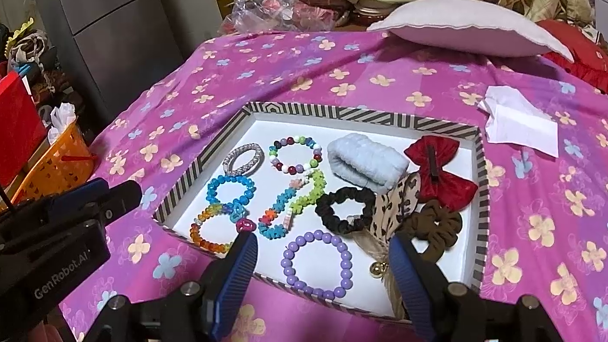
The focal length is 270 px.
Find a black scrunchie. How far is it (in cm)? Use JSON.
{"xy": [346, 211], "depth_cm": 27.0}
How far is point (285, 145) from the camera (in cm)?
35.7
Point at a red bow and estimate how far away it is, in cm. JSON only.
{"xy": [440, 175], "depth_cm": 25.6}
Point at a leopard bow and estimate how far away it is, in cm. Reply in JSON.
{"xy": [395, 209], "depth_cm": 21.9}
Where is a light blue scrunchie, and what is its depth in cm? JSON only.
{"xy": [366, 161], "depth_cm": 26.2}
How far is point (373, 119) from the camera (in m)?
0.328
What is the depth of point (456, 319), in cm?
6.1
